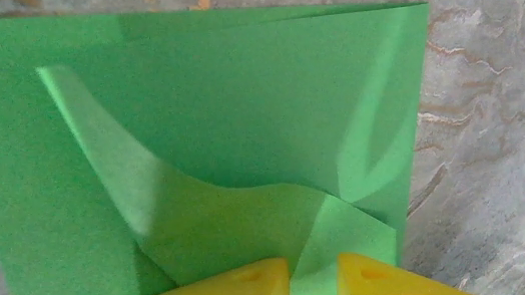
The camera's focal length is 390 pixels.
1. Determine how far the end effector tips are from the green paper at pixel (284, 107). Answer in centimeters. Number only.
4.2
